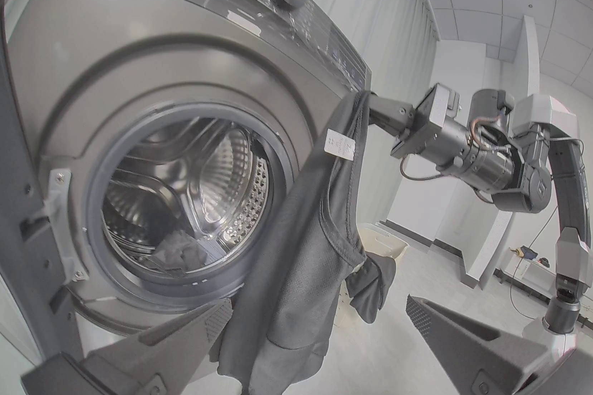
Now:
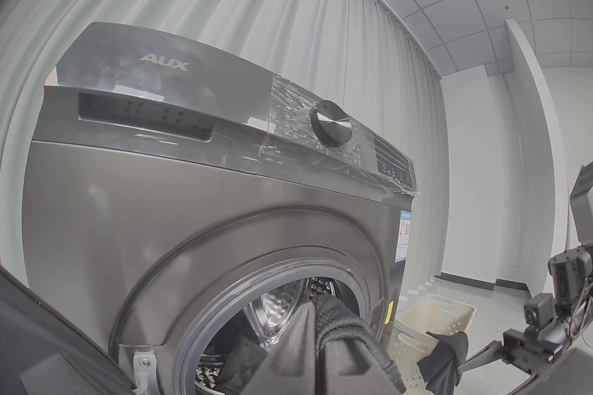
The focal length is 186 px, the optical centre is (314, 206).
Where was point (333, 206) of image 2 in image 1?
[271, 61]
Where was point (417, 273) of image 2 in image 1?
[363, 211]
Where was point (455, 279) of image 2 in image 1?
[397, 228]
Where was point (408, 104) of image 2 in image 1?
[395, 47]
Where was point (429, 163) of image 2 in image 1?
hidden
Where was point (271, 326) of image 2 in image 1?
[208, 221]
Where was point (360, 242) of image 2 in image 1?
[295, 114]
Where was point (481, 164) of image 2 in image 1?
hidden
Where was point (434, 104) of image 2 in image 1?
[423, 59]
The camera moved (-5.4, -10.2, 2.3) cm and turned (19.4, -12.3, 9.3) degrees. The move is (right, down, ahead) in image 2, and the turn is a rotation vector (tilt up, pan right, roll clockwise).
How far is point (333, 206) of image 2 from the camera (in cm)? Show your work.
In image 1: (271, 61)
Lens distortion: too large to triangulate
Depth: about 23.4 cm
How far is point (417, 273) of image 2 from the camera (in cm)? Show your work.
In image 1: (363, 211)
Lens distortion: too large to triangulate
Depth: about 158.3 cm
